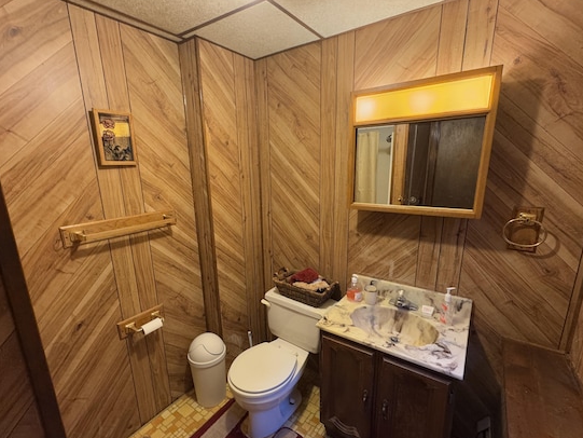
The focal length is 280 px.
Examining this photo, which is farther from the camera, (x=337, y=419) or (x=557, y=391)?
(x=337, y=419)

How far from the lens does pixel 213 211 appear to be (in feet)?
6.14

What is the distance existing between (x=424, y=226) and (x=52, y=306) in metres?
1.93

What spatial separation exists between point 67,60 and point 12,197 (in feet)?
2.16

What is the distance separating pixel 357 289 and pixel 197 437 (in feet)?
4.43

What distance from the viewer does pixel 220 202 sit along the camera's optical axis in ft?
6.26

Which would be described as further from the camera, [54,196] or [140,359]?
[140,359]

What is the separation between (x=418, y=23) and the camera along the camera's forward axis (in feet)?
4.79

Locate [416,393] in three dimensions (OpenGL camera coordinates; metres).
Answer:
(0.57, -0.80, -1.27)

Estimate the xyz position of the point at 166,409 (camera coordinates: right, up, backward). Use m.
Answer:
(-0.86, -1.32, -1.90)

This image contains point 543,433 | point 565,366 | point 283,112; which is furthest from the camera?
point 283,112

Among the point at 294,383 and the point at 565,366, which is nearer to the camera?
the point at 565,366

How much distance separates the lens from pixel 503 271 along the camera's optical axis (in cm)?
141

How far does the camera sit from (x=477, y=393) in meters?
1.54

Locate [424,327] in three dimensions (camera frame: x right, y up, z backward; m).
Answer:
(0.73, -0.60, -1.55)

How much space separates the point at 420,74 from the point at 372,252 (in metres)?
1.00

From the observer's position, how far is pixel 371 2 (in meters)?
1.37

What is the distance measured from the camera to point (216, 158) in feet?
6.08

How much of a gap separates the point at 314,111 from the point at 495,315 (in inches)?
60.5

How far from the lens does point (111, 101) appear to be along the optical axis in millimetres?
1477

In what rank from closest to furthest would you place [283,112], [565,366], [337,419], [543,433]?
[543,433], [565,366], [337,419], [283,112]

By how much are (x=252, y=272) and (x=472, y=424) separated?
1.66 meters

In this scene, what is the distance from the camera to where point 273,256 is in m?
2.27
